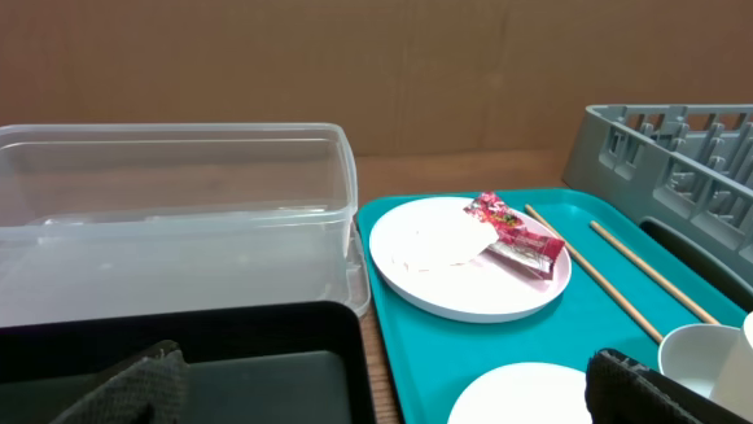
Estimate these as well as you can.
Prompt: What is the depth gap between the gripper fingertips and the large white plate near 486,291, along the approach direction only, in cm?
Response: 23.2

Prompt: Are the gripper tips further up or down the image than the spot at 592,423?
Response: up

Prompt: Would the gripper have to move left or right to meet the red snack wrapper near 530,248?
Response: right

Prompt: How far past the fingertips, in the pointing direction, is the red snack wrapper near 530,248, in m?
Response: 0.255

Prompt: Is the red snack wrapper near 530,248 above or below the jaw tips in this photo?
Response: above

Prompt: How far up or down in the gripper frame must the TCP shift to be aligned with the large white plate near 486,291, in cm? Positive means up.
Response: -14.9

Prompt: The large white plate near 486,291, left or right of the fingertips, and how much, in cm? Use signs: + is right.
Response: 8.6

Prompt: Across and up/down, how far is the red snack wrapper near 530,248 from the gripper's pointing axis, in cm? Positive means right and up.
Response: (12.7, -11.9)

